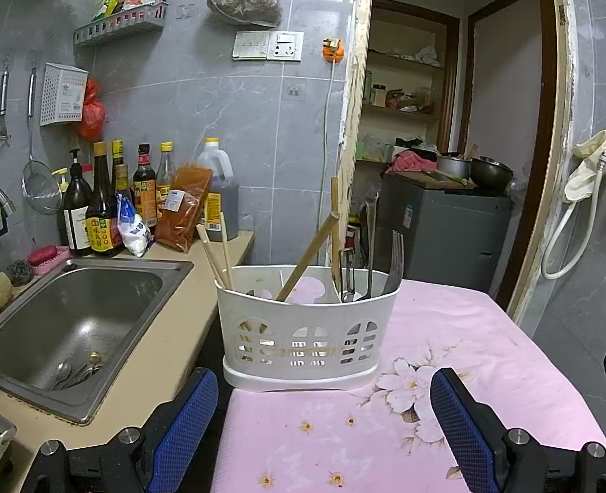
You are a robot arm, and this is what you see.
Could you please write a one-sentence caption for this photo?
A white utensil holder stands on a floral pink tablecloth beside a kitchen counter with a sink and bottles.
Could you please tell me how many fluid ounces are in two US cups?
There are 16 US fluid ounces in two US cups.
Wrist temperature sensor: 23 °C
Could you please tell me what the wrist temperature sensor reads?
The wrist temperature sensor reads 23 °C.
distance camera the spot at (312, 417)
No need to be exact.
280 mm.
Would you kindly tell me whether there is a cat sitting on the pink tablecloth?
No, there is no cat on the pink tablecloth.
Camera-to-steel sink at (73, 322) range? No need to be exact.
547 mm.
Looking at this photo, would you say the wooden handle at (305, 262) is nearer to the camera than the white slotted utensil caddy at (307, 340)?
Yes.
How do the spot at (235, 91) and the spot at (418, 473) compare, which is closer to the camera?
The spot at (418, 473).
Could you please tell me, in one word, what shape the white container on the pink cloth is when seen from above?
Oval
